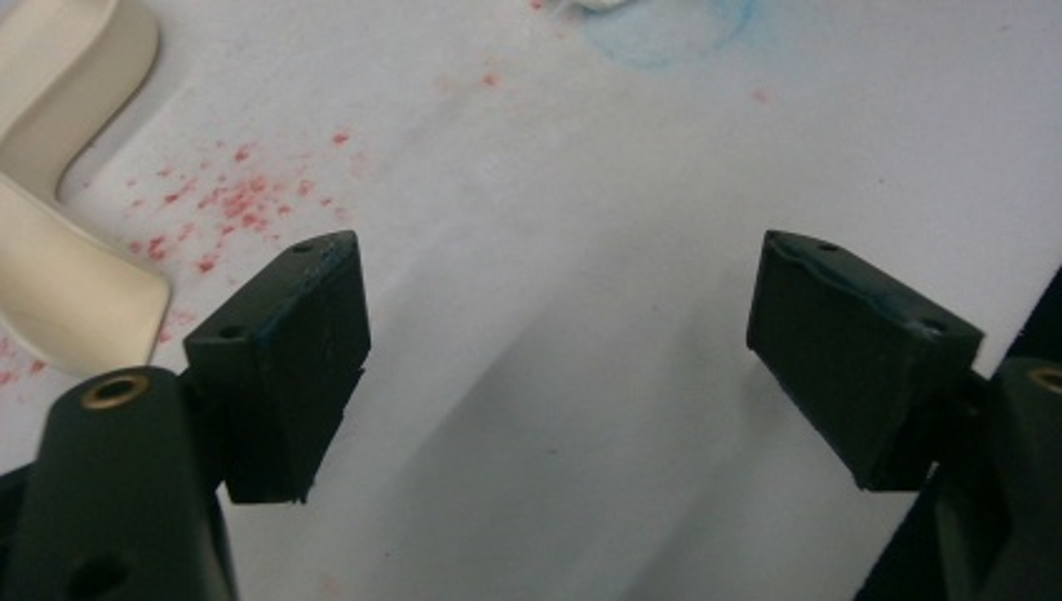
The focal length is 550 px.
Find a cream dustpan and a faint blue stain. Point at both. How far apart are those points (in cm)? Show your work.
Cream dustpan: pixel (83, 301), depth ≈ 14.3 cm
Faint blue stain: pixel (654, 33), depth ≈ 14.5 cm
Offset in the image plane ≈ 16.8 cm
Depth offset = 14.5 - 14.3 = 0.2 cm
Total distance = sqrt(offset in the image plane^2 + depth offset^2) = sqrt(16.8^2 + 0.2^2) = 16.8 cm
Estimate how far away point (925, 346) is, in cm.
6.7
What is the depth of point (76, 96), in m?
0.168
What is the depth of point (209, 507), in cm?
5.6
